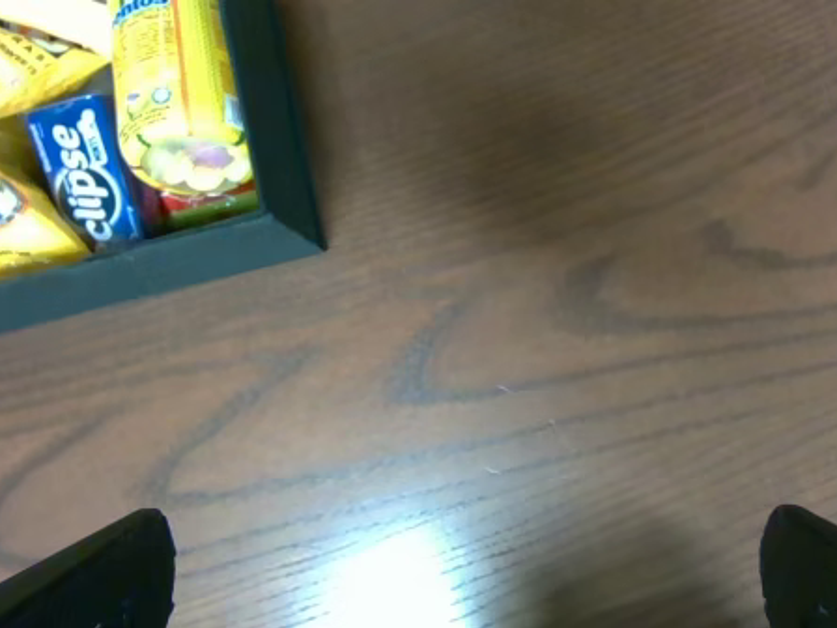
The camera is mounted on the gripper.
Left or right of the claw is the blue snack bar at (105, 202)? Easy: left.
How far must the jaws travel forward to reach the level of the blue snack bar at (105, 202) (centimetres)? That'd be 19.2 cm.
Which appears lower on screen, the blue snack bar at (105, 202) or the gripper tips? In the picture, the gripper tips appear lower than the blue snack bar at (105, 202).
